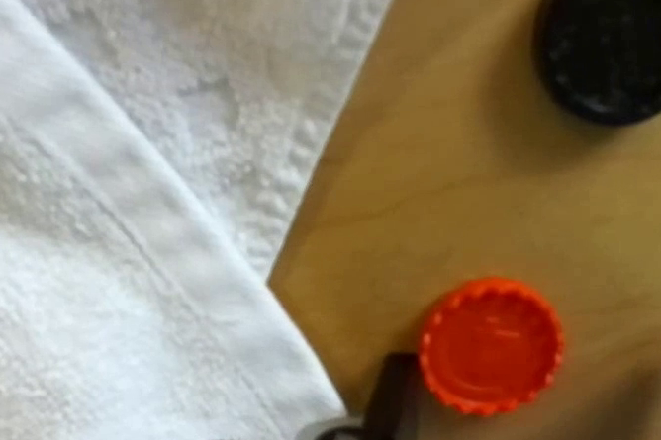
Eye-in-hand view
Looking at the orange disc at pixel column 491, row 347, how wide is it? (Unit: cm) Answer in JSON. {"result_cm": 3.1}
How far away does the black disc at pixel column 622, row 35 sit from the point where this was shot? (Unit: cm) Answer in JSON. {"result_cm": 13.0}
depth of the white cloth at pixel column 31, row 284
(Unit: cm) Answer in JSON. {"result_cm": 12.8}
